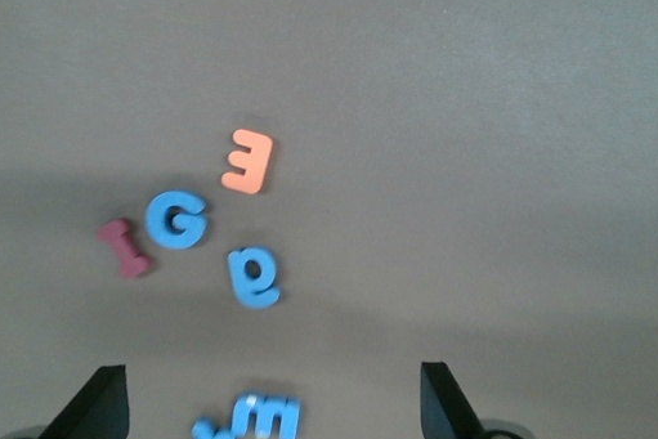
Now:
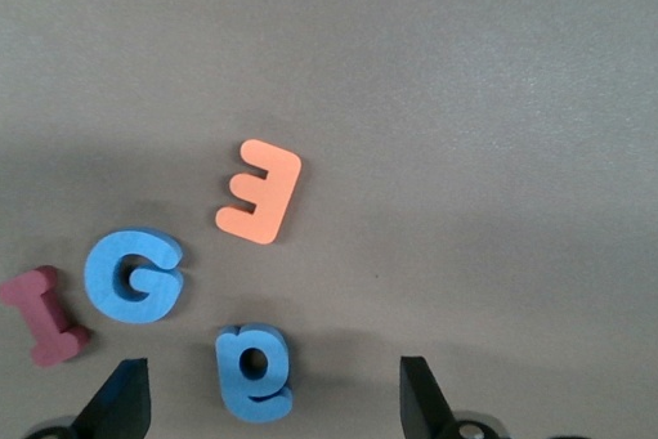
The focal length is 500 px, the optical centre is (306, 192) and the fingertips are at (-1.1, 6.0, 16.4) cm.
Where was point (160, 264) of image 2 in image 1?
[190, 211]
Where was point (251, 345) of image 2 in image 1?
[250, 258]
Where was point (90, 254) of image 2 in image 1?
[148, 207]
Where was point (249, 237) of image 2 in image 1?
[243, 190]
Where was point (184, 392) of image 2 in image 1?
[211, 292]
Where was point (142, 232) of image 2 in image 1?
[178, 192]
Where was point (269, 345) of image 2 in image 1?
[261, 258]
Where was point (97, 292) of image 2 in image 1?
[154, 230]
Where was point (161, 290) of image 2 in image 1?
[193, 227]
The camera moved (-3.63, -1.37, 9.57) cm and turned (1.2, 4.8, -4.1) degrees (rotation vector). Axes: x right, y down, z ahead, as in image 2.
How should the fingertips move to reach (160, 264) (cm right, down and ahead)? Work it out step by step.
In image 1: (190, 211)
Lens distortion: small
Without the rotation = (190, 211) rotated by (-1.2, -4.8, 4.1) degrees = (143, 212)
Parallax in y = 212 - 264 = -52 px
Pixels from centre = 212 - 192 = 20 px
Depth = (focal length × move down - pixels from centre × move ahead) / parallax = (500 × (-1.37) - 20 × 9.57) / (-52) = (-685 - 191.4) / (-52) = -876.4 / (-52) = 16.9 cm
Right of the camera = (x - centre x) × depth / focal length = (160 - 306) × 16.9 / 500 = -4.9 cm
Down from the camera = (y - centre y) × depth / focal length = (264 - 192) × 16.9 / 500 = 2.4 cm
From the fingertips = (right, down, depth) - fingertips = (-4.9, 2.4, 16.9) - (-1.1, 6.0, 16.4) = (-3.8, -3.6, 0.5) cm
Between the fingers? no
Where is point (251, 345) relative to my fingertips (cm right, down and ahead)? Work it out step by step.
In image 1: (250, 258)
Lens distortion: small
Without the rotation = (250, 258) rotated by (-1.2, -4.8, 4.1) degrees = (202, 264)
Parallax in y = 264 - 345 = -81 px
Pixels from centre = 264 - 192 = 72 px
Depth = (focal length × move down - pixels from centre × move ahead) / parallax = (500 × (-1.37) - 72 × 9.57) / (-81) = (-685 - 689.04) / (-81) = -1374.04 / (-81) = 17.0 cm
Right of the camera = (x - centre x) × depth / focal length = (251 - 306) × 17.0 / 500 = -1.9 cm
Down from the camera = (y - centre y) × depth / focal length = (345 - 192) × 17.0 / 500 = 5.2 cm
From the fingertips = (right, down, depth) - fingertips = (-1.9, 5.2, 17.0) - (-1.1, 6.0, 16.4) = (-0.8, -0.8, 0.6) cm
Between the fingers? maybe
